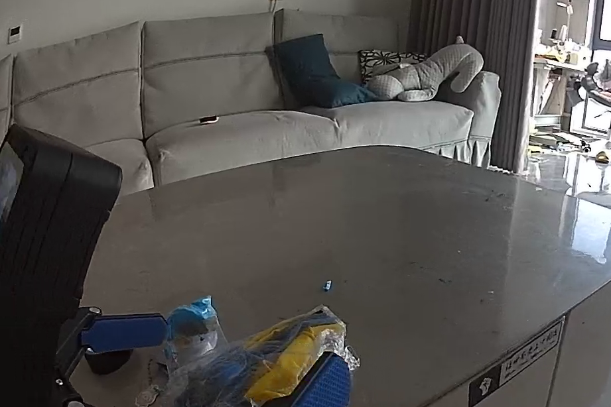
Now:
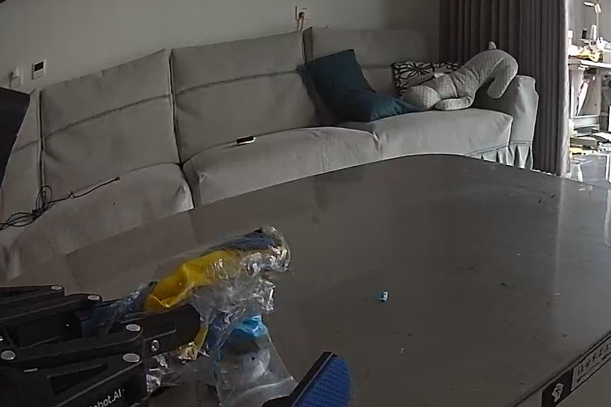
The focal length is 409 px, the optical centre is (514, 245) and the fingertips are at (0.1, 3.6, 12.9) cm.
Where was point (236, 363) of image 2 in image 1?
[185, 343]
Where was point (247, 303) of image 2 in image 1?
[199, 285]
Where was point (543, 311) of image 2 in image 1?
[478, 307]
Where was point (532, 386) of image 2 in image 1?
[459, 378]
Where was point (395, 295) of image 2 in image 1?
[340, 284]
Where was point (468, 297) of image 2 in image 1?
[410, 290]
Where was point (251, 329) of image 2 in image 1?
[201, 311]
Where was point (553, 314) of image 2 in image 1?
[491, 311]
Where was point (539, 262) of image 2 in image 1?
[486, 260]
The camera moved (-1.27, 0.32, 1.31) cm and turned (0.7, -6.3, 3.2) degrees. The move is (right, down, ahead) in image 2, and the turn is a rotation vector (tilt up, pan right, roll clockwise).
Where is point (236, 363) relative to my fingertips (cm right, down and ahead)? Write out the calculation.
In image 1: (185, 343)
Lens distortion: too large to triangulate
Depth ~ 20.9 cm
Right of the camera ~ -17.8 cm
Down from the camera ~ 7.6 cm
From the fingertips = (right, down, depth) - fingertips = (-17.8, 7.6, 20.9) - (0.1, 3.6, 12.9) = (-17.9, 4.0, 8.0) cm
Between the fingers? no
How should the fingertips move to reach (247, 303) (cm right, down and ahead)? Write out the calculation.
In image 1: (199, 285)
Lens distortion: too large to triangulate
Depth ~ 17.3 cm
Right of the camera ~ -13.5 cm
Down from the camera ~ 2.9 cm
From the fingertips = (right, down, depth) - fingertips = (-13.5, 2.9, 17.3) - (0.1, 3.6, 12.9) = (-13.6, -0.7, 4.4) cm
Between the fingers? no
